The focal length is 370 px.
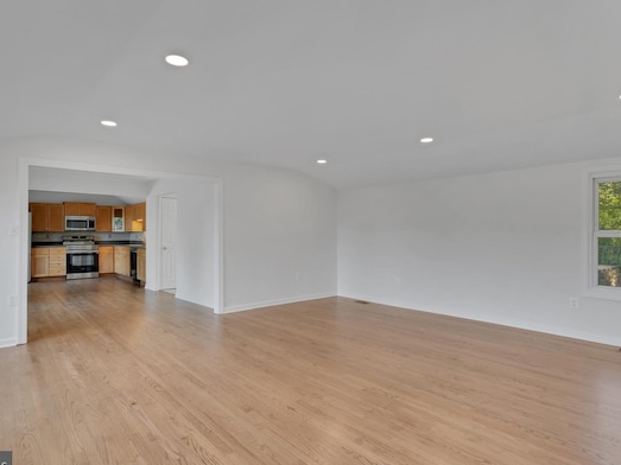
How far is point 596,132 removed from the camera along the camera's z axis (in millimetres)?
3531

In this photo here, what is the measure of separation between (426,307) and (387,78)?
13.5 feet

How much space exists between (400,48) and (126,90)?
1.98 m

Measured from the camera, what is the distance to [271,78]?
99.0 inches

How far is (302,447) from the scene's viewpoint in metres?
2.12

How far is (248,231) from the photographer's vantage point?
5.78 m

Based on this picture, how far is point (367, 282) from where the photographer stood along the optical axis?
6597 mm

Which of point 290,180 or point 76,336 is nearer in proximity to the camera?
point 76,336

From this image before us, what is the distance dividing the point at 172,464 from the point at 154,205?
21.8ft

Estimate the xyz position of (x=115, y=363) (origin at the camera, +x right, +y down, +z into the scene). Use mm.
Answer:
(-1799, 1209, 3420)

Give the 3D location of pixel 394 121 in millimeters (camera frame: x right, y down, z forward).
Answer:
(806, -1064, 3497)

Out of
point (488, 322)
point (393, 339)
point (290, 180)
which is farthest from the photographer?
point (290, 180)

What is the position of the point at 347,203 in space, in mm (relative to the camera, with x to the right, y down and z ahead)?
(694, -553, 6924)

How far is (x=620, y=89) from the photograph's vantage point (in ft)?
8.62

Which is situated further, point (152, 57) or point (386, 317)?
point (386, 317)

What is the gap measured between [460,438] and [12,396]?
10.3 feet

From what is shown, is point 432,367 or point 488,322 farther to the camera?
point 488,322

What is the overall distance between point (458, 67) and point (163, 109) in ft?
7.76

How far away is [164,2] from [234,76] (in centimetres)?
85

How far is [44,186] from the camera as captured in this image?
7.49m

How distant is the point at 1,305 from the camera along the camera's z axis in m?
3.87

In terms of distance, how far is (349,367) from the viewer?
133 inches

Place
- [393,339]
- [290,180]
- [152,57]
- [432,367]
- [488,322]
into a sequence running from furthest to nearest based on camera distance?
1. [290,180]
2. [488,322]
3. [393,339]
4. [432,367]
5. [152,57]
